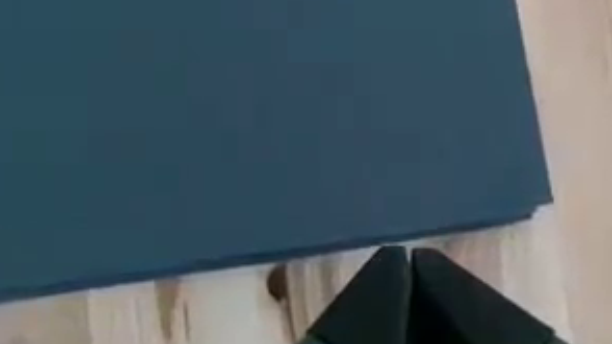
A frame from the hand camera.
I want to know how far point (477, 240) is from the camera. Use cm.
The camera is 18.9 cm from point (477, 240).

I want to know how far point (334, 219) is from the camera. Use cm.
The camera is 18.3 cm from point (334, 219).

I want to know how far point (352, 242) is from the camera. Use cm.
The camera is 18.3 cm from point (352, 242).

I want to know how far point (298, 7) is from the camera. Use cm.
The camera is 18.8 cm from point (298, 7).

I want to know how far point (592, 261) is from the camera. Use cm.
The camera is 19.1 cm from point (592, 261).

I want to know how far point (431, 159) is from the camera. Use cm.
The camera is 18.7 cm from point (431, 159).

